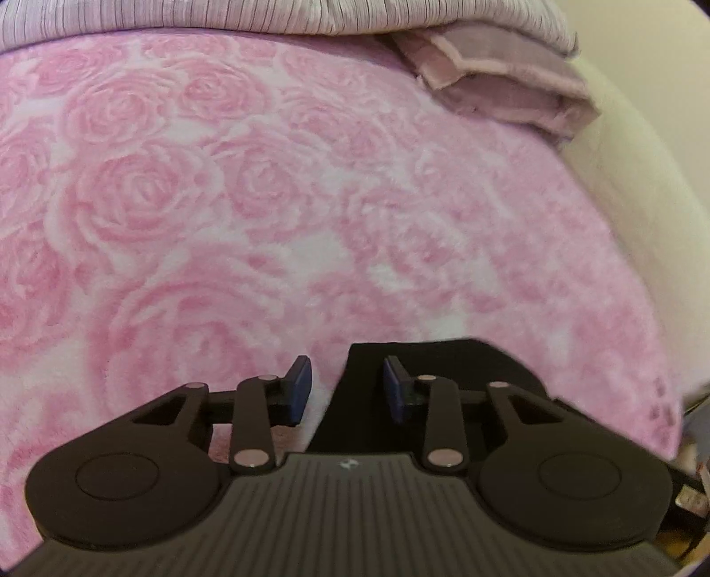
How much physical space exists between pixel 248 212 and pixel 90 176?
0.13m

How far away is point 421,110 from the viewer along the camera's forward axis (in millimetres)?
431

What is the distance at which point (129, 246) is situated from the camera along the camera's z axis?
6.72 inches

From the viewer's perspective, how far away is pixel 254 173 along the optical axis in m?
0.24

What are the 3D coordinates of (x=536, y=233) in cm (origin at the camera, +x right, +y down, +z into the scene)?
(24.8, -6.9, 38.7)

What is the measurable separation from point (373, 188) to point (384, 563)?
0.934ft

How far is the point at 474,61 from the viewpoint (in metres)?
0.42

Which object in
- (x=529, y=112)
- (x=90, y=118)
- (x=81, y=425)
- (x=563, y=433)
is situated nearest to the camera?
(x=563, y=433)

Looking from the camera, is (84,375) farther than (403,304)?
No

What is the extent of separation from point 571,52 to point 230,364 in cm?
87.2

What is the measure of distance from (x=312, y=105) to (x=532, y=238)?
31.1 cm

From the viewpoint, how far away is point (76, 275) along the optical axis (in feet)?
0.48

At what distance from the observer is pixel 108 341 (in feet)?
0.46

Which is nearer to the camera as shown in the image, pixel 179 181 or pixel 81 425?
pixel 81 425

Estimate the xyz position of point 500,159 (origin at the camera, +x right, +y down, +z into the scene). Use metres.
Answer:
(0.241, -0.201, 0.462)

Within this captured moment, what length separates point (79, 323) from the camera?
136 mm

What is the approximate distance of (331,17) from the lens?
375mm

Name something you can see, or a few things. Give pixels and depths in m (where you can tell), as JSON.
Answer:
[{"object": "folded mauve pillow", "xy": [510, 89], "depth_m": 0.496}, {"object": "grey striped duvet", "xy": [266, 17], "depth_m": 0.347}, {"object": "cream headboard", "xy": [643, 177]}, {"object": "folded black garment", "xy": [448, 360]}, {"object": "pink rose-patterned bedspread", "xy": [266, 199], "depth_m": 0.232}]
